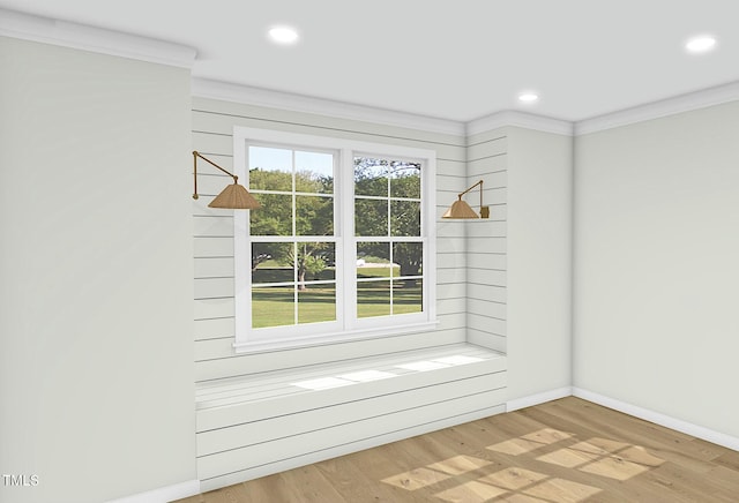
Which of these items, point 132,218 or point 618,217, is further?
point 618,217

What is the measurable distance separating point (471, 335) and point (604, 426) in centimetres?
133

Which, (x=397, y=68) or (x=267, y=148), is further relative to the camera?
(x=267, y=148)

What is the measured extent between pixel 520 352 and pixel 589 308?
0.83m

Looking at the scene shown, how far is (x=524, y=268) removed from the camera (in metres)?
4.14

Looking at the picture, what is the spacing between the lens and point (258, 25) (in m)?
2.38

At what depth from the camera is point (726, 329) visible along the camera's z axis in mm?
3316

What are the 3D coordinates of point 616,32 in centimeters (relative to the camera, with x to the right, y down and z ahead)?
(133, -118, 243)

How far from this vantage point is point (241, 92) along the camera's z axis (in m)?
3.28

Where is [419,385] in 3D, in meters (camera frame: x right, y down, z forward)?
(0.39, 1.06, 3.54)

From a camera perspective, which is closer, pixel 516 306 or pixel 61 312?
pixel 61 312

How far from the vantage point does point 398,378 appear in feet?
11.3

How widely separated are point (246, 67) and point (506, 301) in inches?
112

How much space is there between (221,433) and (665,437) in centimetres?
330

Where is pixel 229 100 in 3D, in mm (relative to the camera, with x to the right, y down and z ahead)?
(-1015, -1090, 3258)

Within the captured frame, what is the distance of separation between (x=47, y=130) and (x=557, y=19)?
2647mm

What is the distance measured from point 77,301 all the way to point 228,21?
1660 mm

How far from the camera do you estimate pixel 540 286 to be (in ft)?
13.9

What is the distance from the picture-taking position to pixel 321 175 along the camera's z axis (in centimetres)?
699

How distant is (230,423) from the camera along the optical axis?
2797 millimetres

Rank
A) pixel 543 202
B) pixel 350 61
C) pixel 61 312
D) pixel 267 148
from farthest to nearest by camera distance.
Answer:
pixel 543 202
pixel 267 148
pixel 350 61
pixel 61 312

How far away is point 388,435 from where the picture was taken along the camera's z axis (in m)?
3.42

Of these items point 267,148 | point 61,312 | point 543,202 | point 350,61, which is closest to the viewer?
point 61,312
